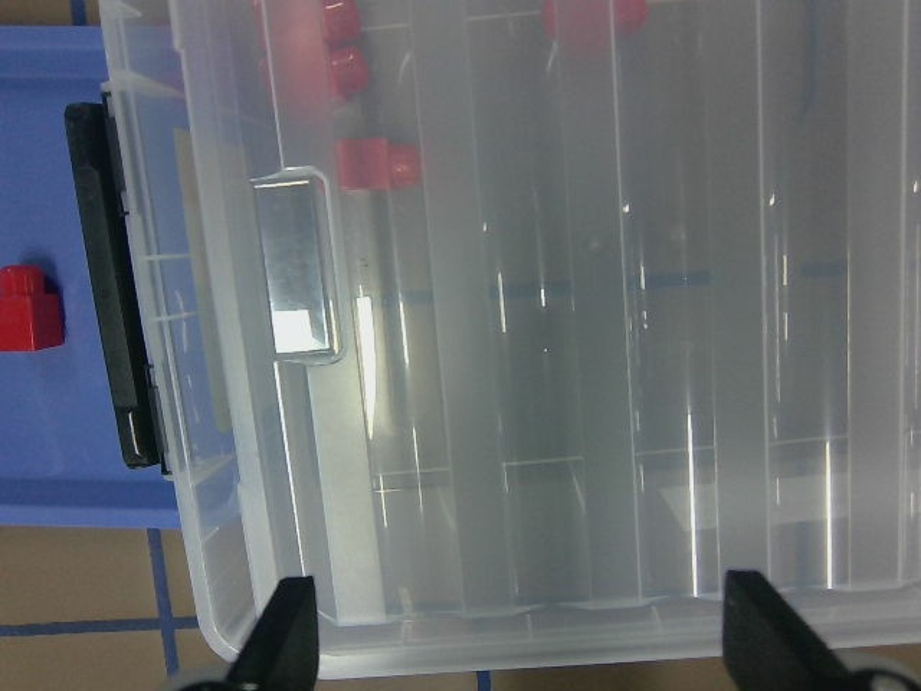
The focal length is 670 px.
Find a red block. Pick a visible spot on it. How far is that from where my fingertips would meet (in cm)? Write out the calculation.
Where the fingertips would meet: pixel (516, 587), depth ≈ 16.0 cm
Red block: pixel (29, 305), depth ≈ 44.0 cm
Ahead = object depth − fingertip depth = 44.0 − 16.0 = 28.0 cm
Right of the fingertips ≈ -30.0 cm
Down from the fingertips ≈ -8.5 cm
Total distance = √(ahead² + right² + down²) = √(28.0² + (-30.0)² + (-8.5)²) = 41.9 cm
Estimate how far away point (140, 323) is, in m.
0.325
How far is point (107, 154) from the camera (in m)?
0.309
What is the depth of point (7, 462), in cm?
48.8
